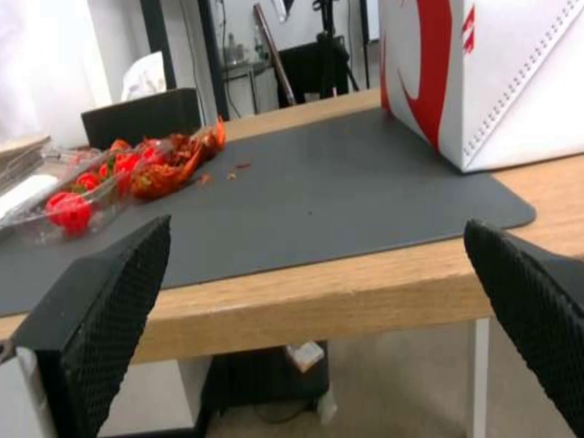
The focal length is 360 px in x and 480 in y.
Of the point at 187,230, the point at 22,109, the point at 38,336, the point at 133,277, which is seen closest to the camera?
the point at 38,336

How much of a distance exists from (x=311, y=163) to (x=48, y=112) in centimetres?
79.6

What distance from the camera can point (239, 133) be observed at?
637mm

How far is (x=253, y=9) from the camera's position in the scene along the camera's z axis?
2.593m

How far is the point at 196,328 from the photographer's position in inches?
6.96

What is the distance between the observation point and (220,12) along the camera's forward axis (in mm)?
2518

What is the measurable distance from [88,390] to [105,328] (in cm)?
1.1

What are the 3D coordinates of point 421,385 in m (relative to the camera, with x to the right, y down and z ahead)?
(0.440, 0.424, 1.202)

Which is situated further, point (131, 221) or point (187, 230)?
point (131, 221)

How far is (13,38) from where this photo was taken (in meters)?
0.816

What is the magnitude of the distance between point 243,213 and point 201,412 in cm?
110.8

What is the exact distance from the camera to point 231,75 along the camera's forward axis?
1.805 meters

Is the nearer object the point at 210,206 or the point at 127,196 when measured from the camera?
the point at 210,206

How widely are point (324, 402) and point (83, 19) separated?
1.065 meters

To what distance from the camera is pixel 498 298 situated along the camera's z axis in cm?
10.4

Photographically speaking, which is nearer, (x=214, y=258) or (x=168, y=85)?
(x=214, y=258)

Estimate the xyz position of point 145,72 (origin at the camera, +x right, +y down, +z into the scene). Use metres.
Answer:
(-0.327, -0.246, 0.775)

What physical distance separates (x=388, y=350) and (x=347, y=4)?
6.237 feet

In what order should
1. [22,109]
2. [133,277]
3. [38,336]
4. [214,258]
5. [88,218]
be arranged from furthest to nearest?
[22,109] > [88,218] > [214,258] > [133,277] > [38,336]

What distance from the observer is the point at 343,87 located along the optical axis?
2187mm

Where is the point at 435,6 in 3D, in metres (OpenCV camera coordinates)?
(0.111, -0.123, 0.269)

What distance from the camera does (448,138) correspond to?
273 mm

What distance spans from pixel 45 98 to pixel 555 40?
99.2 cm
